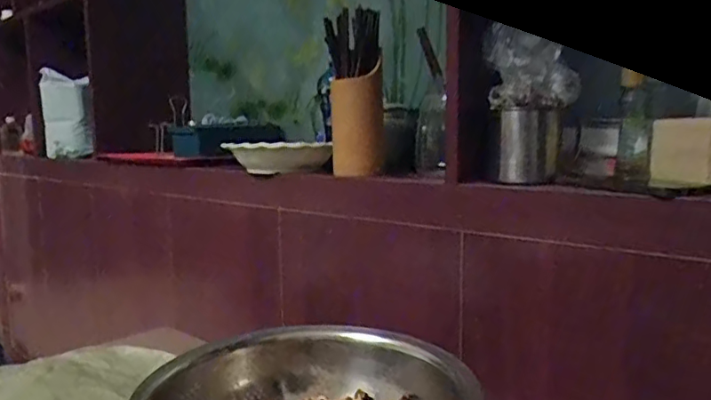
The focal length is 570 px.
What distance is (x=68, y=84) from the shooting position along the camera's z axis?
172.5cm

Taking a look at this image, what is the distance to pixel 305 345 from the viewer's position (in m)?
0.653

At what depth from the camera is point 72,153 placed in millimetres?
1763

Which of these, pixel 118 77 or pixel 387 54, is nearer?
pixel 387 54

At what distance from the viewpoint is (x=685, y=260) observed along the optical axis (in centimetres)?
61.7

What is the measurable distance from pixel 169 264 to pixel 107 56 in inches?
23.17

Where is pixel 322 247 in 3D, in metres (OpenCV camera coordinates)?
(-0.061, 0.086, 1.029)

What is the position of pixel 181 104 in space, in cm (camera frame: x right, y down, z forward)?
(-49.3, -27.1, 160.5)

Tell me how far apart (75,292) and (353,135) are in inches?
58.49

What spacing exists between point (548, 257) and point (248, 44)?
105.5 cm

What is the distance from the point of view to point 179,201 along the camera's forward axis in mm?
1292

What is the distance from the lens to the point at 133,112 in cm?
157.1

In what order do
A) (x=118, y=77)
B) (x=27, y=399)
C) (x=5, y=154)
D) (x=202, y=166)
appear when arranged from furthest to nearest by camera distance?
(x=5, y=154)
(x=118, y=77)
(x=202, y=166)
(x=27, y=399)

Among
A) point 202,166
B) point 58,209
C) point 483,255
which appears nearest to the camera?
point 483,255

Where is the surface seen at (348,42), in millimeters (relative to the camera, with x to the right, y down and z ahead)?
(-11, -263, 943)

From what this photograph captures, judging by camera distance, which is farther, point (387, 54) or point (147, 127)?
point (147, 127)

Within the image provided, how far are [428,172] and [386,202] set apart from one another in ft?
0.305

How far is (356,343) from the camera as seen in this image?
2.164 ft

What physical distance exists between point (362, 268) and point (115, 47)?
976 millimetres

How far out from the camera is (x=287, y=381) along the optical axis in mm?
596

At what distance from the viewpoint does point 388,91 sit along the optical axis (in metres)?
1.259

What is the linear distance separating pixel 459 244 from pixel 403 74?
479 mm

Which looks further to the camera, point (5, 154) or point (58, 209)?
point (5, 154)
